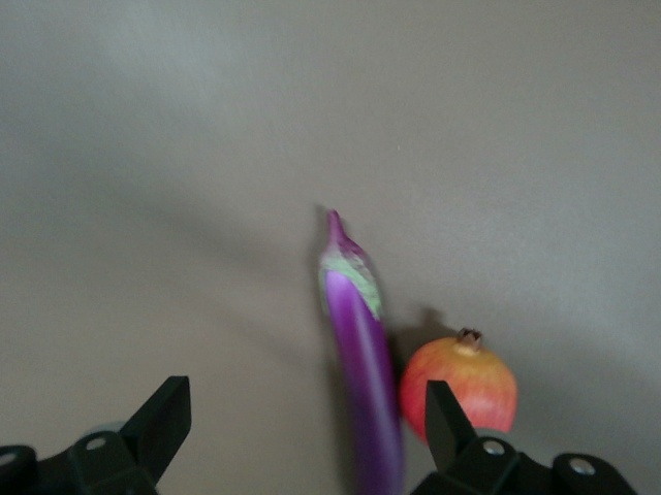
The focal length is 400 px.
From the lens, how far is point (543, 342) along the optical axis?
304 millimetres

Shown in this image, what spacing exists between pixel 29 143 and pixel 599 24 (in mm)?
407

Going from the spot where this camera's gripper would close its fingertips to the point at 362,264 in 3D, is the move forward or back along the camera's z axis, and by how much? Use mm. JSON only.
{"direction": "forward", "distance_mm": 104}

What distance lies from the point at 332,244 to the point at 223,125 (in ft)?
0.38

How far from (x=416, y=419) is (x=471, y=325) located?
0.277 ft

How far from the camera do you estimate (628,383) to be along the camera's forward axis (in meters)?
0.31

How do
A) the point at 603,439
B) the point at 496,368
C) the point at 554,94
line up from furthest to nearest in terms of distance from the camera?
the point at 603,439, the point at 554,94, the point at 496,368

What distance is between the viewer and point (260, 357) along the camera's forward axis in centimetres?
30.4

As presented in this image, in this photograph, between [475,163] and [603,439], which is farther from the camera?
[603,439]

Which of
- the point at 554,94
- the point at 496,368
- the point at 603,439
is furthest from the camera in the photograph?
the point at 603,439

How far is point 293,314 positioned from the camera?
0.984 ft

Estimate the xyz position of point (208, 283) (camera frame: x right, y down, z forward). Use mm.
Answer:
(-93, 23, 296)

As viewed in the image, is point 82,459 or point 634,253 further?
point 634,253

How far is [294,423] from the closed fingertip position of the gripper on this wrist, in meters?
0.17

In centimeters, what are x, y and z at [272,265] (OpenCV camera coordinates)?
(-4.5, 1.0, 29.5)

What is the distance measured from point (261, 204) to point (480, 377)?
18.6 cm

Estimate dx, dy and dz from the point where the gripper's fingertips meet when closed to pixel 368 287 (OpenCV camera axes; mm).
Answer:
(33, -39, 102)

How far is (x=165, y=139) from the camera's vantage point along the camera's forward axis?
281 mm

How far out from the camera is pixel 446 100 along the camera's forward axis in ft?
0.92

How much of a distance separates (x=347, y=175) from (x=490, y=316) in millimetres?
150

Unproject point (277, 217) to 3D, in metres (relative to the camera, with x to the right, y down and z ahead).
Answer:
(-0.041, -0.025, 0.290)

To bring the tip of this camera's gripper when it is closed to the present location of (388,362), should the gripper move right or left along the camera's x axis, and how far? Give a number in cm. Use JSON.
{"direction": "right", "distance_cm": 4.8}

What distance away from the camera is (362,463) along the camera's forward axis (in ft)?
0.94

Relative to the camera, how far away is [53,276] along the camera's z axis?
29.3 cm

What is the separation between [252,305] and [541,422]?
244mm

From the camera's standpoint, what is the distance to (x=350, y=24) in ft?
0.89

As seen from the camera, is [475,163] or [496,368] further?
[475,163]
